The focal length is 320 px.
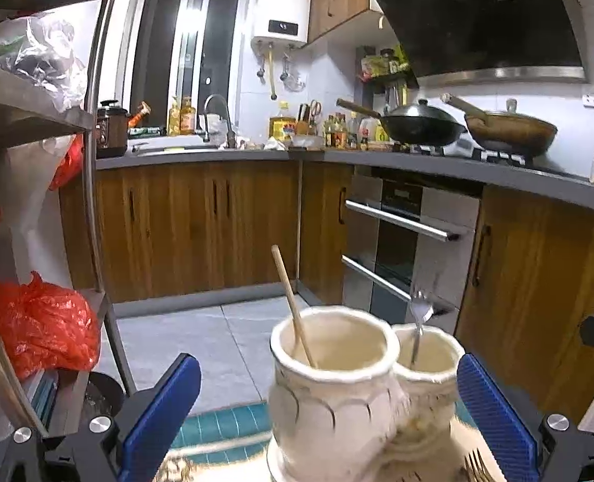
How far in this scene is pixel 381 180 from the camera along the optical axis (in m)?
1.019

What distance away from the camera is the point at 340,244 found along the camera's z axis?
130.1 centimetres

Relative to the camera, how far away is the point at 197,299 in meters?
1.580

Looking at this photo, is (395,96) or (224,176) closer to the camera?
(224,176)

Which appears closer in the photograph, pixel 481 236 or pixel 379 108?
pixel 481 236

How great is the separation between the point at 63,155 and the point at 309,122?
1.547 metres

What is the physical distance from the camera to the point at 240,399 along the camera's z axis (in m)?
0.995

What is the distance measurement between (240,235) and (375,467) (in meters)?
1.428

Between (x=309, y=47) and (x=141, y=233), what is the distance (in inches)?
62.95

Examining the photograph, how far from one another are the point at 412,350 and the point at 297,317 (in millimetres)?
124

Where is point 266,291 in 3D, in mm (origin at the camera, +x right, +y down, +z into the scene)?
(-166, 271, 1719)

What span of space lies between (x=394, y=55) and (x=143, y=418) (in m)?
1.870

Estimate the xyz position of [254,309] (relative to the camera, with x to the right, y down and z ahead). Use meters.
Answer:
(-0.226, 0.351, 1.634)

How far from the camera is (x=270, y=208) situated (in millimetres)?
1611

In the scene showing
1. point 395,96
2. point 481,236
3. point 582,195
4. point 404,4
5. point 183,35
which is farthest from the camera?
point 183,35

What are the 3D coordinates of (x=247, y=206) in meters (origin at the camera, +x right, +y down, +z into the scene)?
(-0.245, -0.173, 1.562)

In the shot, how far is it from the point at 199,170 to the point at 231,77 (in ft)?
3.168

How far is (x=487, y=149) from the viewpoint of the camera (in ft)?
2.856

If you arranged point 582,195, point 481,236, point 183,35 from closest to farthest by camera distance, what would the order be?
point 582,195 < point 481,236 < point 183,35

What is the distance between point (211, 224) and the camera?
1.516m

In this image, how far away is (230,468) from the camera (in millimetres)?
237

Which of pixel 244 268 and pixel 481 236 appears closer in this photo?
pixel 481 236

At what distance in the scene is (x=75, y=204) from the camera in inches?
48.14
